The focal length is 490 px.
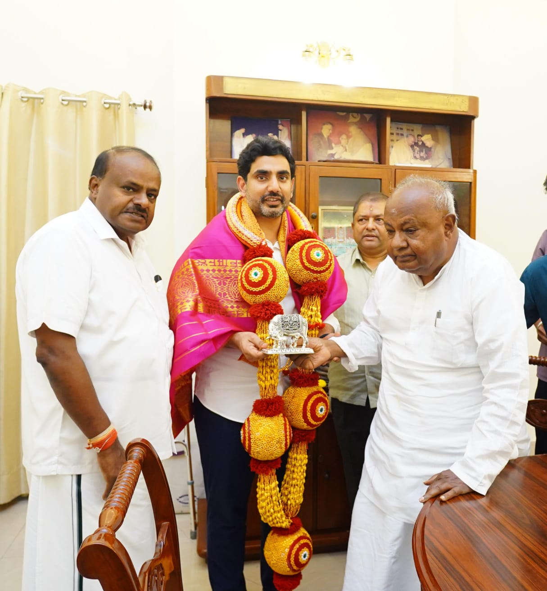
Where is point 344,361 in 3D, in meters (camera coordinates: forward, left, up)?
(1.82, -0.26, -0.24)

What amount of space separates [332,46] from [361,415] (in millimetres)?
2430

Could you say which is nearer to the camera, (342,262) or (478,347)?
(478,347)

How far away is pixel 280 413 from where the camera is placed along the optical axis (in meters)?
1.73

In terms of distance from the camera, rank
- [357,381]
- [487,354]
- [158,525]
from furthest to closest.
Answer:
[357,381], [487,354], [158,525]

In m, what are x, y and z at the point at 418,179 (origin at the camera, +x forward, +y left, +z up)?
(1.45, -0.43, 0.34)

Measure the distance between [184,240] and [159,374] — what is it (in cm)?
181

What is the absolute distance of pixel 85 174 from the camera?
3029mm

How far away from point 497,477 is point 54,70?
10.6 feet

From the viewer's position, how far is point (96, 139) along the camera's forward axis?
2975mm

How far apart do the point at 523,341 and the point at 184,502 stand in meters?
2.44

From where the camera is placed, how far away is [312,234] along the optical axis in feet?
6.33

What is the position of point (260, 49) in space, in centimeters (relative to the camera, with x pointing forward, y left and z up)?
(322, 9, 161)

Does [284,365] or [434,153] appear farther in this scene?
[434,153]

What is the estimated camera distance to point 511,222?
377 centimetres

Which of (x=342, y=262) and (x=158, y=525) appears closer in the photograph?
(x=158, y=525)

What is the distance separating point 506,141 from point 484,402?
3.04m

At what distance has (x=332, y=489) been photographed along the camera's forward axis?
2594mm

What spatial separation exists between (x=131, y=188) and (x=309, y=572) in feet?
6.60

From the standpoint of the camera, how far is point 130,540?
1.45 metres

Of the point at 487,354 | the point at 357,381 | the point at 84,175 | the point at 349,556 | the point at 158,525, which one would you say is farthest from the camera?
the point at 84,175

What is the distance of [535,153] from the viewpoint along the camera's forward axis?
375cm

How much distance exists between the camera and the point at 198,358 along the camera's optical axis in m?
1.70
